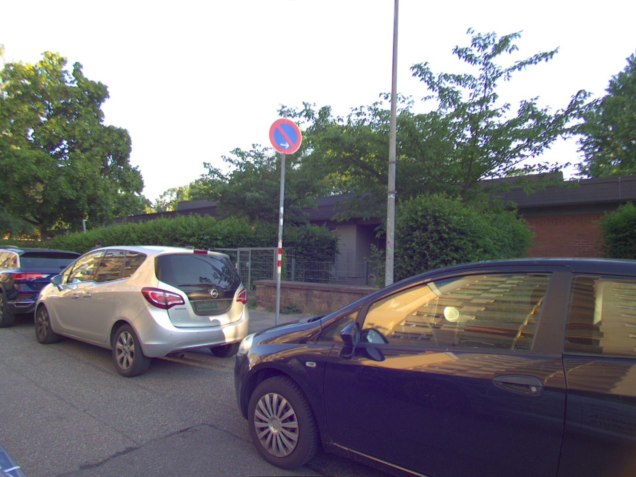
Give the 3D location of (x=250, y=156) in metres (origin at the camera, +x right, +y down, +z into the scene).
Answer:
(-2.61, -3.07, 15.16)

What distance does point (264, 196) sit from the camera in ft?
47.4

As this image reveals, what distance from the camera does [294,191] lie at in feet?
51.5

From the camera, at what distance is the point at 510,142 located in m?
9.48

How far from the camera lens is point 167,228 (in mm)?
13091

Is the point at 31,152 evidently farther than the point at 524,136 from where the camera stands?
Yes

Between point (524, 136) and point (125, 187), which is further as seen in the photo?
point (125, 187)

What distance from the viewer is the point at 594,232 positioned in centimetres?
1464

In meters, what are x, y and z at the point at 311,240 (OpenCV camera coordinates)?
(-0.27, 0.09, 16.05)

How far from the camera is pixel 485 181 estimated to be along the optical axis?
11.5 metres

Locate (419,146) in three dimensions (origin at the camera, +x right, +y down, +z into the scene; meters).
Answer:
(2.29, -2.03, 9.12)

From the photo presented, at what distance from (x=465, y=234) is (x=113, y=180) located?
77.3 ft

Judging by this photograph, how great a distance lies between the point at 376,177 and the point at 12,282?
952cm

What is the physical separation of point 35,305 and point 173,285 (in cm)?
340

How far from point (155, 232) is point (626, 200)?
16375 mm

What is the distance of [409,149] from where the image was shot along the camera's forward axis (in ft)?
30.1

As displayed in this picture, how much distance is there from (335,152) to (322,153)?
0.65m

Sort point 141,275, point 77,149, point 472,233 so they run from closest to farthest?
point 141,275, point 472,233, point 77,149

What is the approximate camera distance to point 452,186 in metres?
10.3

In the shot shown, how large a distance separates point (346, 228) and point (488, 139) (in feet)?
35.7

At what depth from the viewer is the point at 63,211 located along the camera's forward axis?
22.5 m

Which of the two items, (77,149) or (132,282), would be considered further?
(77,149)

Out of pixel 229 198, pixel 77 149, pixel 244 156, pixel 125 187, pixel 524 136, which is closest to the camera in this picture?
pixel 524 136
